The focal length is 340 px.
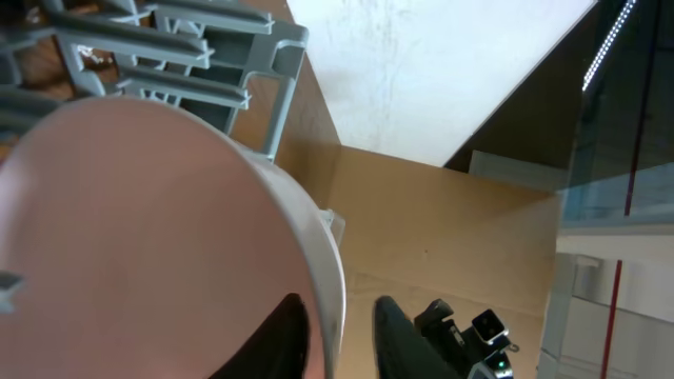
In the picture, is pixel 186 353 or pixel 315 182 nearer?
pixel 186 353

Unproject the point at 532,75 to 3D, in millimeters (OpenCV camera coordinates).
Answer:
(302, -180, 532)

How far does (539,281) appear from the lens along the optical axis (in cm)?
111.0

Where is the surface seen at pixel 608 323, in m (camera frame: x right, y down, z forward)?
(1.980, 0.986, 2.496)

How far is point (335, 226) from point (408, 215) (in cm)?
38.9

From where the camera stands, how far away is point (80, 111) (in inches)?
4.11

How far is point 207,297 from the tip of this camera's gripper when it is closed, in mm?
60

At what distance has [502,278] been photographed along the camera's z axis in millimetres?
1116

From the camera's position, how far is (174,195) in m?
0.13

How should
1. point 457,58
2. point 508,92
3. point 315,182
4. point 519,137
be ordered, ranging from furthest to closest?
point 519,137, point 315,182, point 508,92, point 457,58

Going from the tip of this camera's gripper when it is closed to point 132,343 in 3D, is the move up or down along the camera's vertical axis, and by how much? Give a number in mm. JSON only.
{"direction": "down", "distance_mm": 24}

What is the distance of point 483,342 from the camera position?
548 millimetres

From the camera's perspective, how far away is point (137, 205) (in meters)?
0.13

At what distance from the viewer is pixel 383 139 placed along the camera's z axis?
1016 millimetres

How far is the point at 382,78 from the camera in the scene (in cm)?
63.3

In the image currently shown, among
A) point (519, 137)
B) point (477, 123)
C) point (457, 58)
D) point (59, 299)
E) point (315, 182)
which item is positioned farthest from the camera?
point (519, 137)

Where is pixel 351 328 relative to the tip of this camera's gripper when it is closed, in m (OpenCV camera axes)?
(0.038, 0.420, 1.021)

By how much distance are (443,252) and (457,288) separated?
4.95 inches

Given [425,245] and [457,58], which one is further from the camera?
[425,245]

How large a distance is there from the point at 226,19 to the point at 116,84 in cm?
8.1

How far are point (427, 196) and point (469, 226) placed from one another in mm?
171

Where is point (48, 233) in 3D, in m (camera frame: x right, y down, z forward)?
(-0.103, 0.015, 0.120)

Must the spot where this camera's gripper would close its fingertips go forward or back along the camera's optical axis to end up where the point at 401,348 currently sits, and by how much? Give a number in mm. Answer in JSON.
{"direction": "back", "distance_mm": 31}

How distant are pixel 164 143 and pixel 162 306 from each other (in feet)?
0.21

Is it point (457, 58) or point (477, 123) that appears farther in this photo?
point (477, 123)

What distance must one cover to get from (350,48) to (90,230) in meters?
0.51

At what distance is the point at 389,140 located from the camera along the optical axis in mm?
1014
